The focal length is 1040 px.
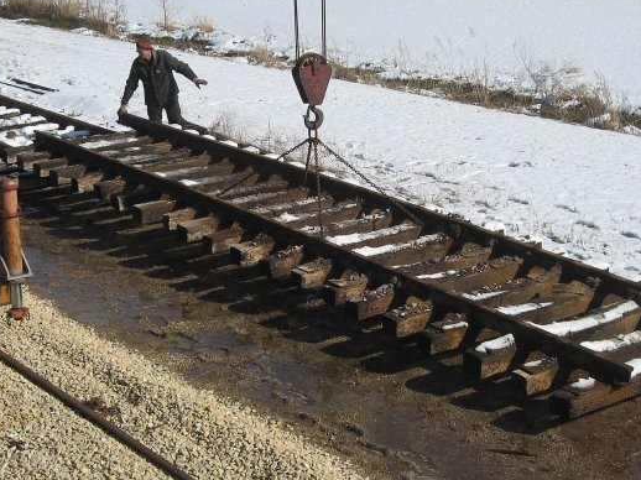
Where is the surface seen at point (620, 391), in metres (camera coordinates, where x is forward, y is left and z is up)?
(6.25, -1.83, -0.92)

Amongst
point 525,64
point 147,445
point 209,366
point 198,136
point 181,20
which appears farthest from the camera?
point 181,20

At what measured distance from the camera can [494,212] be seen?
1043cm

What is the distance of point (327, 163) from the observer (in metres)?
12.2

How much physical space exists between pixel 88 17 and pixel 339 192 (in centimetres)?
1696

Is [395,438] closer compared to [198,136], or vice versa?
[395,438]

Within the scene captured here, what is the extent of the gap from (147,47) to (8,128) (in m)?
2.25

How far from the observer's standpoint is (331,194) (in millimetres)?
9991

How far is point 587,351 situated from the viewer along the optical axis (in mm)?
6313

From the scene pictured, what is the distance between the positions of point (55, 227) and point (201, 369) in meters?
3.92

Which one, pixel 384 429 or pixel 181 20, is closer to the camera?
pixel 384 429

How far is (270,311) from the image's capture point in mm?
8188

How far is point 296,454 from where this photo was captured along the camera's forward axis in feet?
19.1

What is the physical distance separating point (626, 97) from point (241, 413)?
40.0 ft

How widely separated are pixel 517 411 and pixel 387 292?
1466 mm

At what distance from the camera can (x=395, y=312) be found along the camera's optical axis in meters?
7.24

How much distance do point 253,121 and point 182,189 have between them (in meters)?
4.96

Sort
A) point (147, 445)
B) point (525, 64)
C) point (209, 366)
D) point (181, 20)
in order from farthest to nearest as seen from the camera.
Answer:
point (181, 20)
point (525, 64)
point (209, 366)
point (147, 445)

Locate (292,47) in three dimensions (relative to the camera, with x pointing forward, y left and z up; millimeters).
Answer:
(22014, 581, 4050)

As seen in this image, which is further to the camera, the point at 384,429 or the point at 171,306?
the point at 171,306

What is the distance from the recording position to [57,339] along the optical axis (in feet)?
24.2

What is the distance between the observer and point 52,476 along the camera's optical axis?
5.53 meters

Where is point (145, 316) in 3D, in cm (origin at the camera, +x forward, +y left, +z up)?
(813, 136, -59)
